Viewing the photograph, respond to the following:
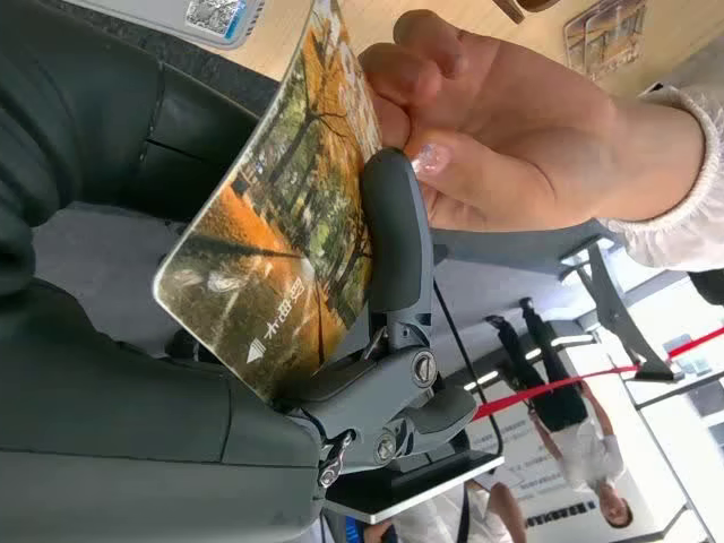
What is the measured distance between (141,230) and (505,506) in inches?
63.58

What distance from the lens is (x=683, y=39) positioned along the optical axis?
0.434 m

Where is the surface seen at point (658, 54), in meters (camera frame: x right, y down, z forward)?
(0.275, -0.201, 0.444)

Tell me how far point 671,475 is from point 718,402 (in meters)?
0.901

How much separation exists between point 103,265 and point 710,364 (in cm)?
562.1

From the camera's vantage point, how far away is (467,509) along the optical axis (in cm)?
185.8

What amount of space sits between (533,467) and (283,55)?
18.444 feet

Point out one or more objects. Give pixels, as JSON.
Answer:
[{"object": "picture-printed card", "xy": [279, 226]}]

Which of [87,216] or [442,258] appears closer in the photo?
[87,216]

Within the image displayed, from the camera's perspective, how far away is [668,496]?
4726 millimetres

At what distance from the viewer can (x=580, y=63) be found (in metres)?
0.414

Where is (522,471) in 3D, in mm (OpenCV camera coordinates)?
(1729, 2155, 5174)

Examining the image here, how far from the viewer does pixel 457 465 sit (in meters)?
1.145

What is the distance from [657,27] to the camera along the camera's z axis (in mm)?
407

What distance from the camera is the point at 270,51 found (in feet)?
0.990

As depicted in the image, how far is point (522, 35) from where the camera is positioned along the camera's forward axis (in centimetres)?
36.5
